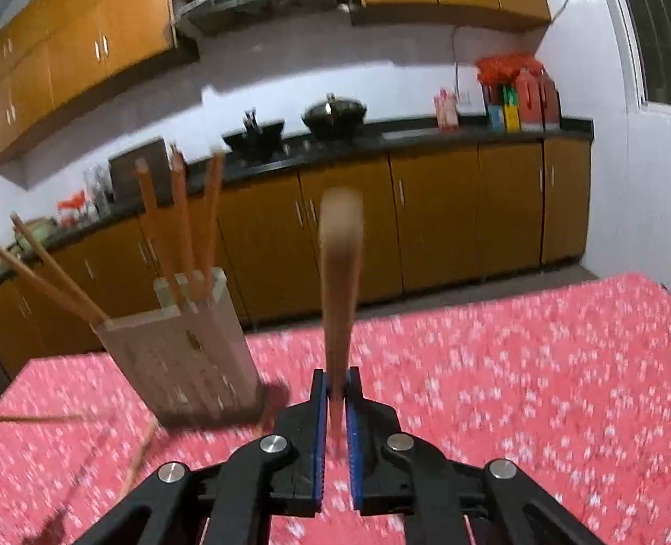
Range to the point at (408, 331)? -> approximately 15.6in
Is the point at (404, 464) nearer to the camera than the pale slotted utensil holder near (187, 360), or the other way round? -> the point at (404, 464)
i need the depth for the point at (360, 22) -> approximately 56.7in
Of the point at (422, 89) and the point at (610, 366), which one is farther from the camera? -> the point at (422, 89)
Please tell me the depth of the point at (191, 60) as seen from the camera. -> approximately 57.2in
